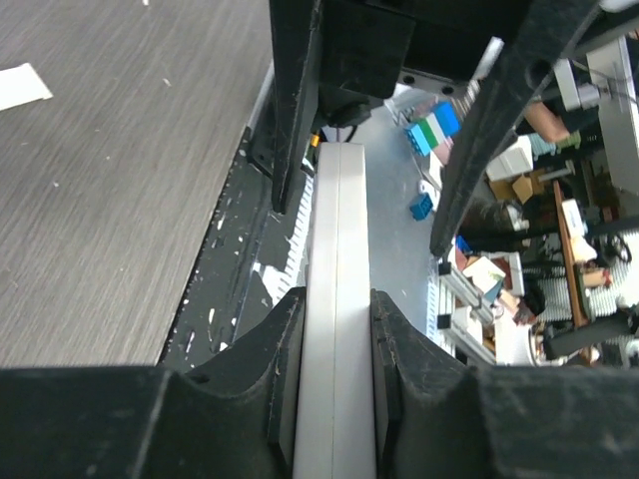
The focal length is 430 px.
Depth to the spot at 8,157, please. (in cm)
30.6 centimetres.

Depth estimate for the spot at 431,98, please. (in cm)
87.4 centimetres.

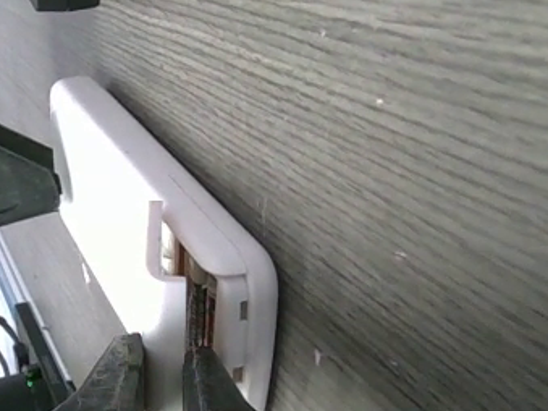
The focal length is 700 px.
Depth to the spot at 188,345, please. (in cm)
13.7 centimetres.

Depth estimate for the spot at 196,190, please. (in cm)
16.3 centimetres.

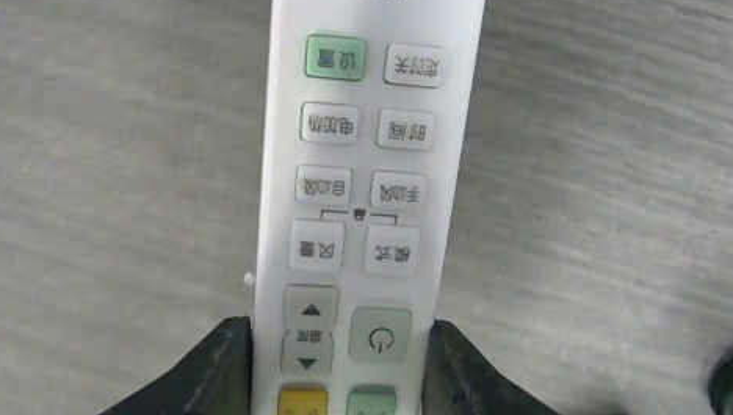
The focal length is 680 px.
Depth to the spot at 207,346, please. (in cm)
12.3 centimetres.

Depth estimate for the spot at 378,306, please. (in cm)
12.5 centimetres.

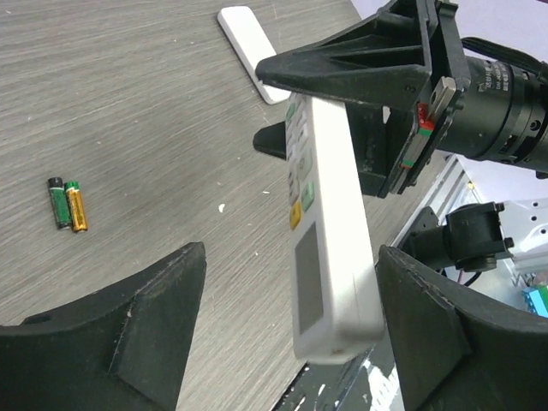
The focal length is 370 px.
Depth to the spot at 430,251, please. (in cm)
53.1 centimetres.

Depth estimate for the spot at 437,241, please. (in cm)
52.4 centimetres.

